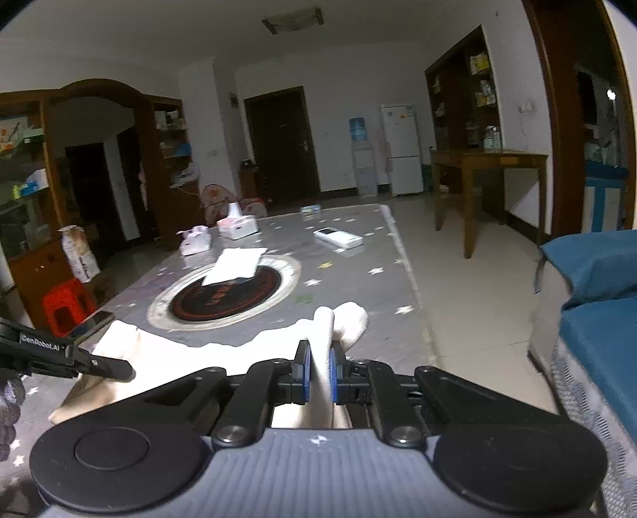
The spot at (x=388, y=317) and the wooden table at pixel (x=469, y=175) are 1.85 m apart.
The estimated depth of the red stool at pixel (x=66, y=307) from the camera is 1.46 m.
Going straight from the spot at (x=243, y=44) to the red stool at pixel (x=66, y=307) covers 4.05 m.
The distance from the camera to the wooden table at pixel (x=469, y=175) is 1.77 m.
